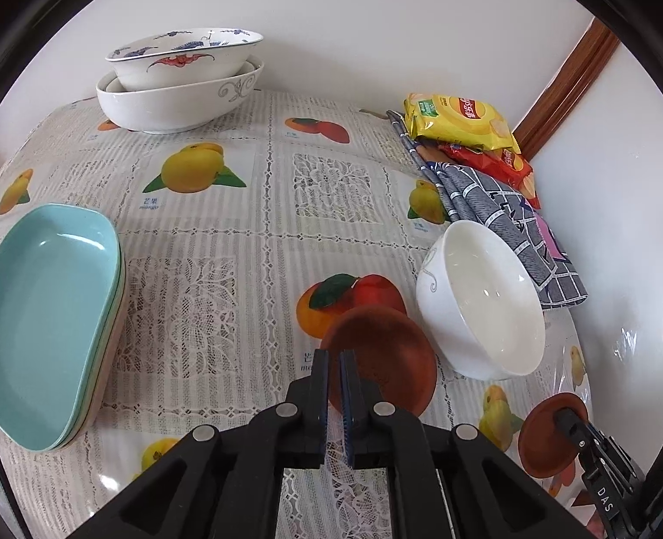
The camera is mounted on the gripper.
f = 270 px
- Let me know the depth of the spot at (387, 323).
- Looks like 5.9in.
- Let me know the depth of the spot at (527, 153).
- Looks like 18.8in.
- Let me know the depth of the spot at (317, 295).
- Looks like 7.0in.
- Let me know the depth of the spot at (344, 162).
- Looks like 10.3in.
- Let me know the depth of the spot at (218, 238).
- Looks like 6.9in.
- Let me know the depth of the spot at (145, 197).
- Looks like 6.8in.
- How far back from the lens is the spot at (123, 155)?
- It's roughly 7.3in from the lens.
